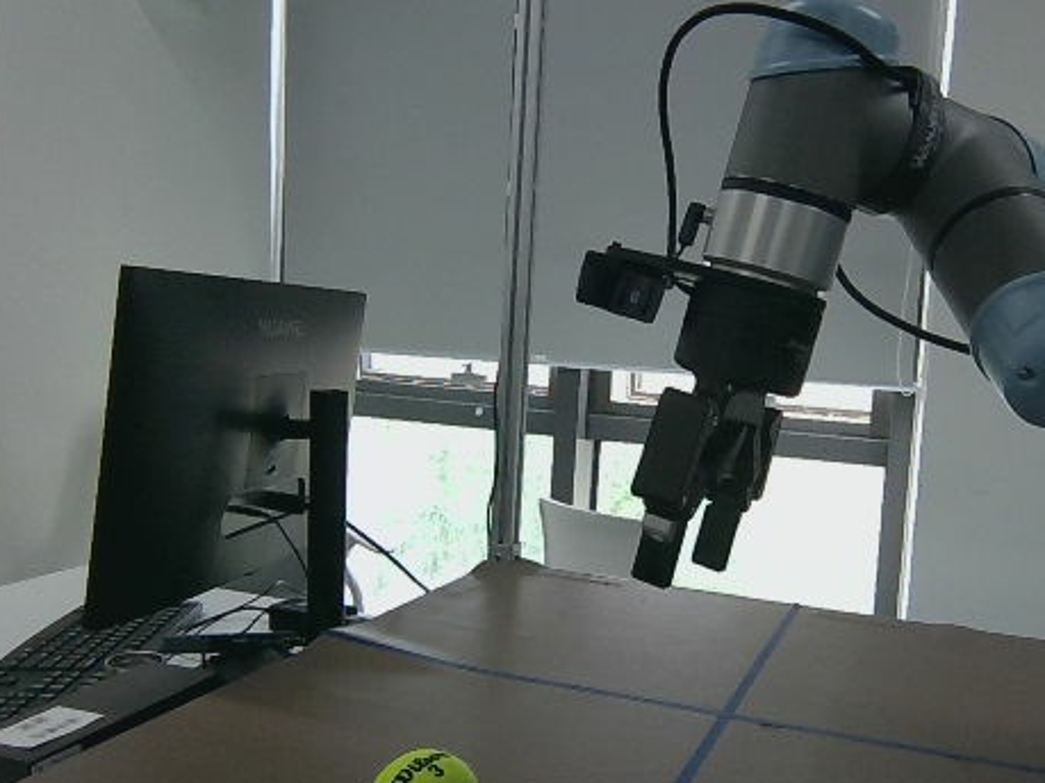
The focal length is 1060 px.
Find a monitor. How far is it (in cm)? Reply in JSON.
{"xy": [219, 360], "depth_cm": 102.9}
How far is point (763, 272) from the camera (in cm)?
57.4
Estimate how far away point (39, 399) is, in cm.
220.3
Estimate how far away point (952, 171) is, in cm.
60.1
